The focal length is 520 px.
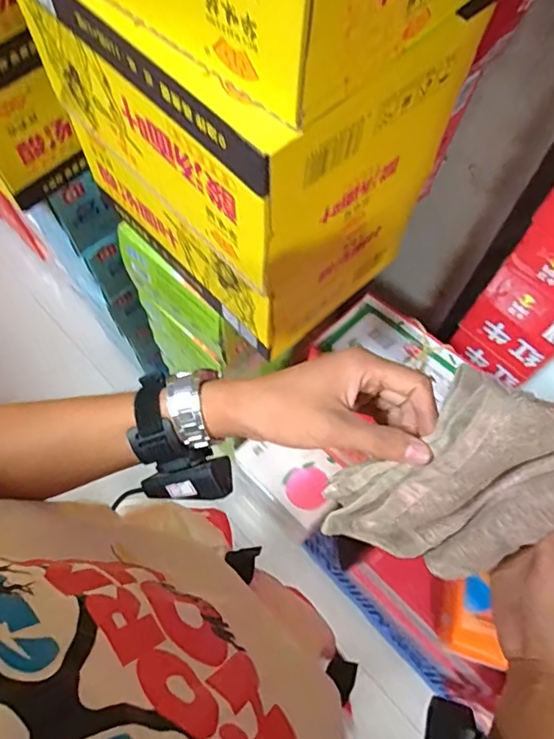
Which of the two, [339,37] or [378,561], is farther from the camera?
[378,561]

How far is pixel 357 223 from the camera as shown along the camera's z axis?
60.6cm

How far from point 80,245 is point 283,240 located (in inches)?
25.65

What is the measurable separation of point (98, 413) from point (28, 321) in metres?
2.24

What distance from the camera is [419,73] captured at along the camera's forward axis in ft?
1.54

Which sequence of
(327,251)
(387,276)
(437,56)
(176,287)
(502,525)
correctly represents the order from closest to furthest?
(502,525)
(437,56)
(327,251)
(176,287)
(387,276)

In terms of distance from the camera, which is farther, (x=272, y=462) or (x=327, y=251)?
(x=272, y=462)

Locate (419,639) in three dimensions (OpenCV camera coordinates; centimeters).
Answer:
(32.1, 61.1, 119.9)

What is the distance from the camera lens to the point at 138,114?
52.3cm

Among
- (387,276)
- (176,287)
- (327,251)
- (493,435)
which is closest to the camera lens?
(493,435)

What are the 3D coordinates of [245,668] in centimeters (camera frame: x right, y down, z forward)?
(-2.3, 20.5, 35.6)

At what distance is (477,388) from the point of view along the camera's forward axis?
0.33 m

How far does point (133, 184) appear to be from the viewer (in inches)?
27.28

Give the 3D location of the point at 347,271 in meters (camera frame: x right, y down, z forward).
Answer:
(0.093, -0.132, 0.720)

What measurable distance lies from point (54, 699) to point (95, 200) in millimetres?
912

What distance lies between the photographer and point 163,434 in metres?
0.38

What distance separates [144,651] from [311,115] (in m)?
0.38

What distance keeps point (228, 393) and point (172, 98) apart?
0.862ft

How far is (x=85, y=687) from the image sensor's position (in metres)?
0.23

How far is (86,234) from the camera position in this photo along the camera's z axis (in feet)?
3.31

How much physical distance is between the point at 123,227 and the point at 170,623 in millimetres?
671

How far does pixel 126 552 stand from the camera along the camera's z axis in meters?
0.42

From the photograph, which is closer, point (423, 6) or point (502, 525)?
point (502, 525)
